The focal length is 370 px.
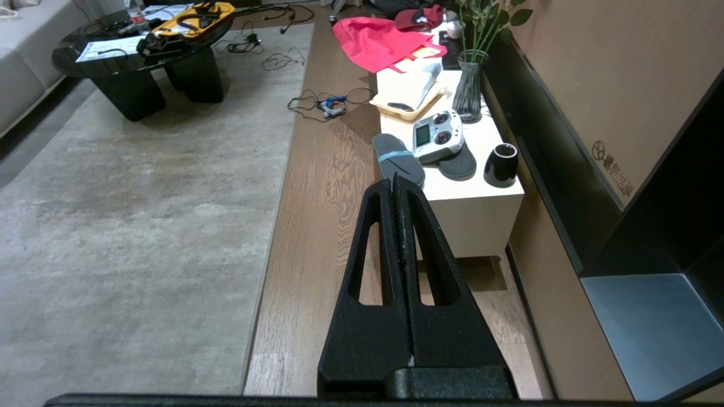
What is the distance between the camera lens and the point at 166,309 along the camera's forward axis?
50.34 inches

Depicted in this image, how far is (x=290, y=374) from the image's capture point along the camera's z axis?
1.098m

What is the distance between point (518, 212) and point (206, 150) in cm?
152.1

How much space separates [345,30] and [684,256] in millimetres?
1439

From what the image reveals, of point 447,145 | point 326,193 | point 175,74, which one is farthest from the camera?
point 175,74

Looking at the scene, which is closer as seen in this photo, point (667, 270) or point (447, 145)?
point (667, 270)

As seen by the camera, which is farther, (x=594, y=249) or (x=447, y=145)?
(x=447, y=145)

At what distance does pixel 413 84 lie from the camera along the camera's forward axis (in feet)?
4.265

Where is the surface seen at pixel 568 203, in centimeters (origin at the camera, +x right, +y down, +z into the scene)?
(52.7, 0.8, 91.3)

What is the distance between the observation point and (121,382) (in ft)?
3.674

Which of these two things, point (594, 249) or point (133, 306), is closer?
point (594, 249)

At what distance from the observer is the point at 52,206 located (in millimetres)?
1685

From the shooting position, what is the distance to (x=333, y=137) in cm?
188.1

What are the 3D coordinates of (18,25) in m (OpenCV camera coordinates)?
(-2.035, -1.033, 2.166)

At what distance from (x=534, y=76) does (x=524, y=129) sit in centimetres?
16.2

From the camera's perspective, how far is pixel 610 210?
0.769m

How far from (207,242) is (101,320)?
43.9 centimetres

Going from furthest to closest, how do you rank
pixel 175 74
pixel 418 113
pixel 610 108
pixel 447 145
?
pixel 175 74 > pixel 418 113 > pixel 447 145 > pixel 610 108

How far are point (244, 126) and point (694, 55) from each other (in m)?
1.859

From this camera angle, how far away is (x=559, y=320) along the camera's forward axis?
950mm

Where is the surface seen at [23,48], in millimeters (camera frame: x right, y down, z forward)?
(-1907, -854, 2056)

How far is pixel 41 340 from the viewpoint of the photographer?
123.5cm

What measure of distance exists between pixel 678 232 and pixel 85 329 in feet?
5.697
